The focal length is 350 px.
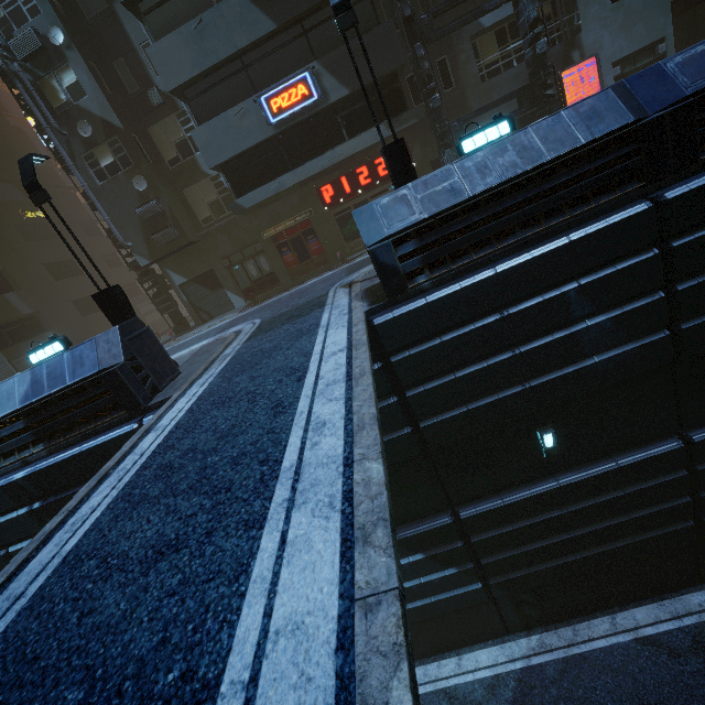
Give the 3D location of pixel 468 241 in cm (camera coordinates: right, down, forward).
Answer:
(242, -231, 734)

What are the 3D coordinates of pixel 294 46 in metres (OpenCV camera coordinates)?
(-2.26, -11.95, 13.78)

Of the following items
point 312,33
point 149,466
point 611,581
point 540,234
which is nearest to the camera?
point 149,466

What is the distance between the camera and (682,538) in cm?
984

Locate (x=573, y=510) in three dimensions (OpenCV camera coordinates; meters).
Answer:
(5.92, 4.24, 9.45)

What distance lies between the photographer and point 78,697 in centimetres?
232

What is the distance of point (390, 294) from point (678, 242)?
5718 millimetres

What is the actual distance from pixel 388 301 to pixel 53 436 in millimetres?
9402

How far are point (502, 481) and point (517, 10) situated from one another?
18.2 m

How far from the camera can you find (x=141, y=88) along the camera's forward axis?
54.0 feet

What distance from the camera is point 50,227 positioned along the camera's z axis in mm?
27094

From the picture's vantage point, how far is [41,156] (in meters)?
9.77

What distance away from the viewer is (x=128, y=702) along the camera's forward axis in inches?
84.5

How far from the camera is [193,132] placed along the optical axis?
47.6 ft

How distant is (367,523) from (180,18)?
19.0m

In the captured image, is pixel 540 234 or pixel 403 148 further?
pixel 403 148

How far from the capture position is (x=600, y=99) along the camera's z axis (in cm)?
688

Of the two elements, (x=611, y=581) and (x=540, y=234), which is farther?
(x=611, y=581)

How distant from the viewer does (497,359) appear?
786 centimetres

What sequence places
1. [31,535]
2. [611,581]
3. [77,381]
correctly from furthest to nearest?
[611,581] → [31,535] → [77,381]

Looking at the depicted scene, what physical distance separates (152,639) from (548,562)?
11.3 metres

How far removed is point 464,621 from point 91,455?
12.1 meters

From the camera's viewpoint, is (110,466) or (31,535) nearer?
(110,466)
